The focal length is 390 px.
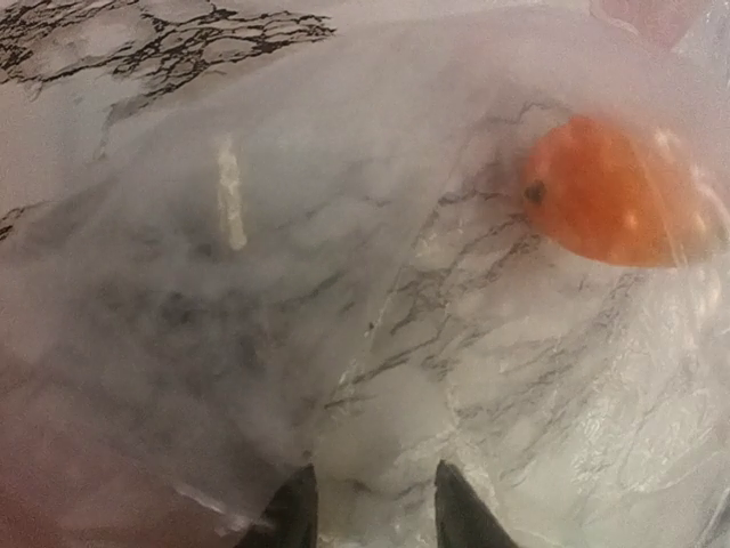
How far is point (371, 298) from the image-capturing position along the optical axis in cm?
10.4

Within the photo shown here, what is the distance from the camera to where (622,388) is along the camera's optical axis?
0.488ft

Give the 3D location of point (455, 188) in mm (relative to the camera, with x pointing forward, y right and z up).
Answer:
(116, 26, 29)

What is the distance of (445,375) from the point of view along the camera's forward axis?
0.369ft

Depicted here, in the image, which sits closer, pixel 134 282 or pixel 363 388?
pixel 134 282

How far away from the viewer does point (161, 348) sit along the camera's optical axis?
0.084 metres

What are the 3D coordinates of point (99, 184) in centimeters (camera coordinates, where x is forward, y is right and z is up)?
(7.8, -6.8, 2.5)

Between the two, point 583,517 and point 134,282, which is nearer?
point 134,282

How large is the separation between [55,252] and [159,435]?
0.053m

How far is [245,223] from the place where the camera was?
0.304 ft

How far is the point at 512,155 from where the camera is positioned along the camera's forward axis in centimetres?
12.6

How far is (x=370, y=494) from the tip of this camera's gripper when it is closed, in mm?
13

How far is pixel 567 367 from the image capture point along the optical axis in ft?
0.437

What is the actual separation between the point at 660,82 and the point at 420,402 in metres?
0.264

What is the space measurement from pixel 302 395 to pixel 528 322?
0.261 feet

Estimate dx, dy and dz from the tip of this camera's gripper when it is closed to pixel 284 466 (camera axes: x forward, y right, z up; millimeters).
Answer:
(1, -24, 4)

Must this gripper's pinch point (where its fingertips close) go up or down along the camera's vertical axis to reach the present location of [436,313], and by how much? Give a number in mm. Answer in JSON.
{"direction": "up", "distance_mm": 44}

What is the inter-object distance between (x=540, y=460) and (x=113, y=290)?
15.2 centimetres

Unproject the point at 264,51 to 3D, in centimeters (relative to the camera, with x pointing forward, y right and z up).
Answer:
(9.4, -3.1, 6.6)

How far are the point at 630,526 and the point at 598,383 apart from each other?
4.60 inches

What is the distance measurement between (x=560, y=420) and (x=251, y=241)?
5.05 inches

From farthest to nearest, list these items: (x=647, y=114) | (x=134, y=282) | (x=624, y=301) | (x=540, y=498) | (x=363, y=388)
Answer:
(x=647, y=114)
(x=624, y=301)
(x=540, y=498)
(x=363, y=388)
(x=134, y=282)

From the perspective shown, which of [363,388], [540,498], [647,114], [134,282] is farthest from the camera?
[647,114]

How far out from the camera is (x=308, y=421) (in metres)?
0.097

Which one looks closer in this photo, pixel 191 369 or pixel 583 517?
pixel 191 369

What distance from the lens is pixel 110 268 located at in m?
0.079

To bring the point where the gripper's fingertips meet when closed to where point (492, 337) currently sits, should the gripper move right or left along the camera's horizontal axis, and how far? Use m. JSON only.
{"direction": "right", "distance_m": 0.038}
